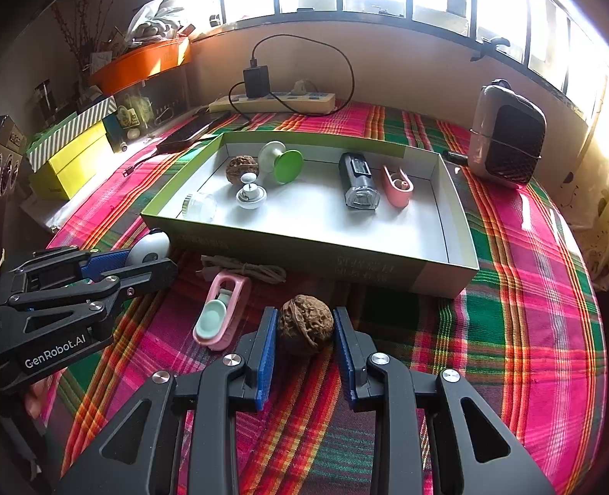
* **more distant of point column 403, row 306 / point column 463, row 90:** point column 463, row 90
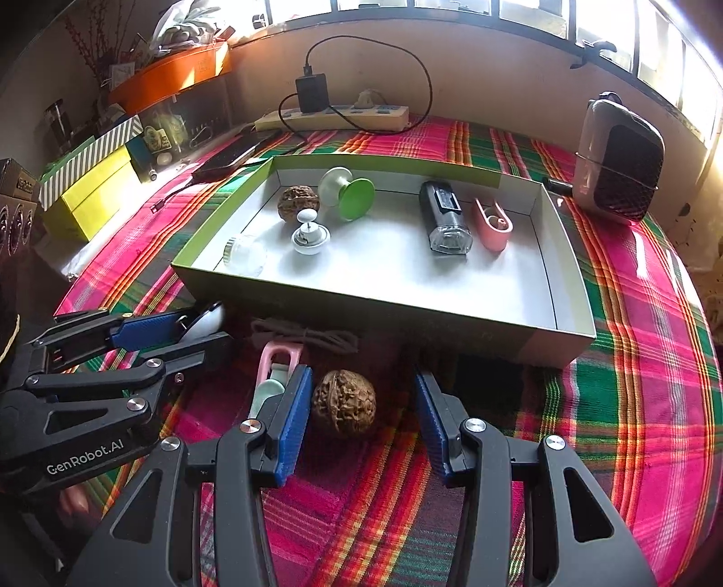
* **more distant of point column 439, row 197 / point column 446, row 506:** point column 439, row 197
